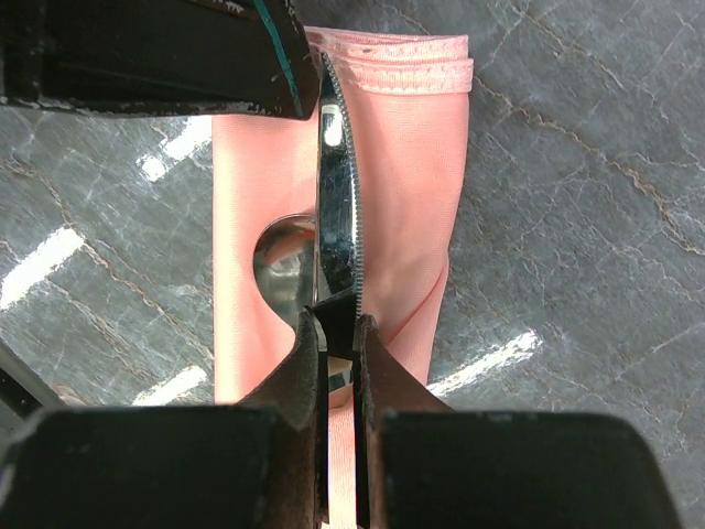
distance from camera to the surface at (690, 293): 6.2 inches
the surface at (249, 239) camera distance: 5.9 inches
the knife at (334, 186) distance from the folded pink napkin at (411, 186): 1.2 inches
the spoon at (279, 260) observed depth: 5.5 inches
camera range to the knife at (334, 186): 4.7 inches
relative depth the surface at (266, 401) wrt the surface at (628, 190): -2.6 inches
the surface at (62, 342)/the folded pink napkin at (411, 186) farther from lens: the surface at (62, 342)
